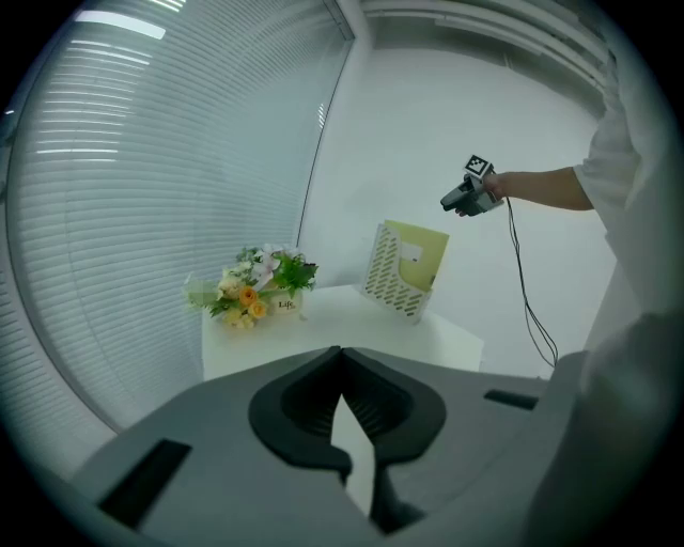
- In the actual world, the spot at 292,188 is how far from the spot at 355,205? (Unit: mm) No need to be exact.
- Around 387mm.
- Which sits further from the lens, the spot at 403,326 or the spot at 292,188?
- The spot at 292,188.
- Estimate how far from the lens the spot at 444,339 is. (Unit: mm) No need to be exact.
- Around 483mm.
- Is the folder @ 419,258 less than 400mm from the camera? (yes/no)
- No.
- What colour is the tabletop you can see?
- The tabletop is white.
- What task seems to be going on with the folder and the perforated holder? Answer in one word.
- Filing
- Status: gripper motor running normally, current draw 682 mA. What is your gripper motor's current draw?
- My gripper motor is drawing 682 mA.
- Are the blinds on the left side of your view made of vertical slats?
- No, the slats of those blinds are horizontal.
